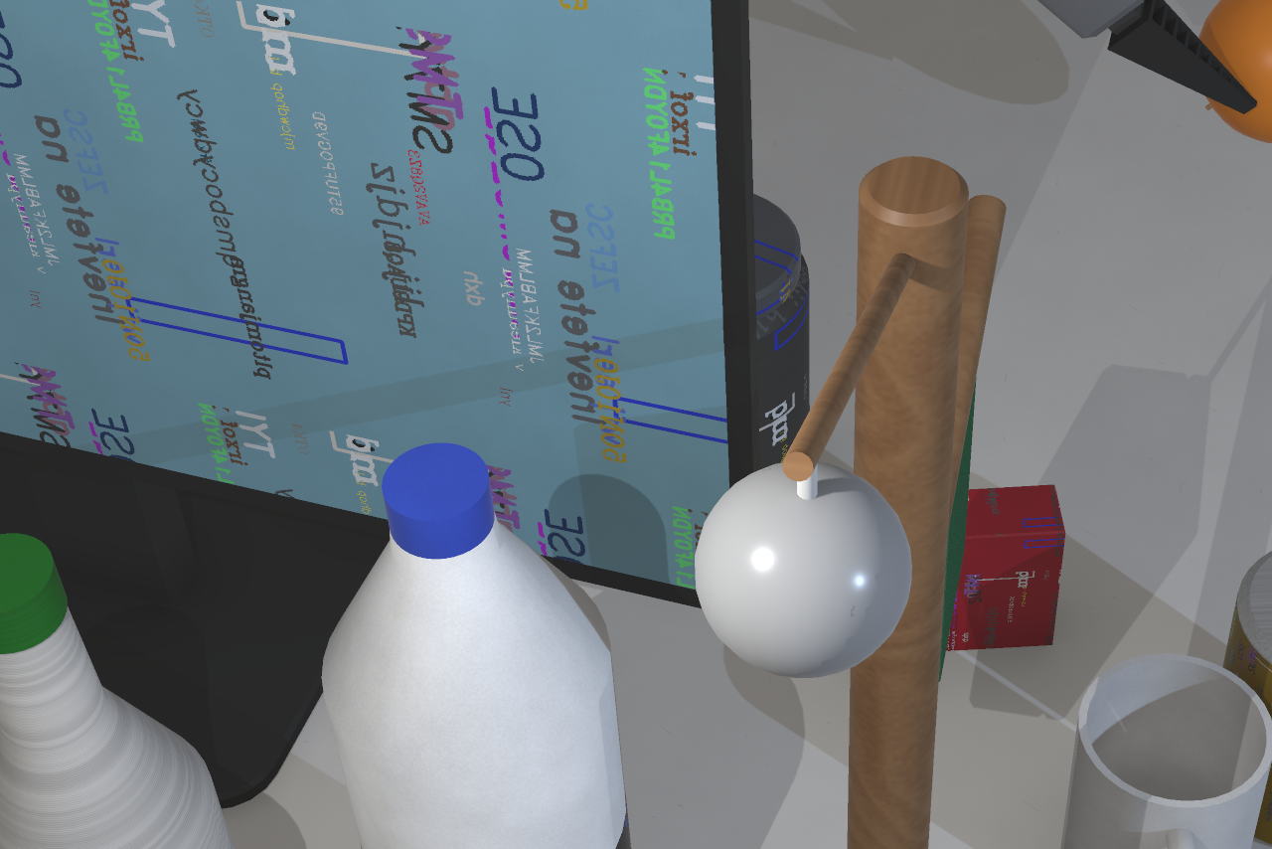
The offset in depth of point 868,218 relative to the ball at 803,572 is 10.5 cm.
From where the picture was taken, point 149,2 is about 73.1 cm away.
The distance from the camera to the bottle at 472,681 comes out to 63.8 cm.
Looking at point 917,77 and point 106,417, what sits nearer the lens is point 106,417.
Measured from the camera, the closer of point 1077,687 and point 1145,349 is point 1077,687.
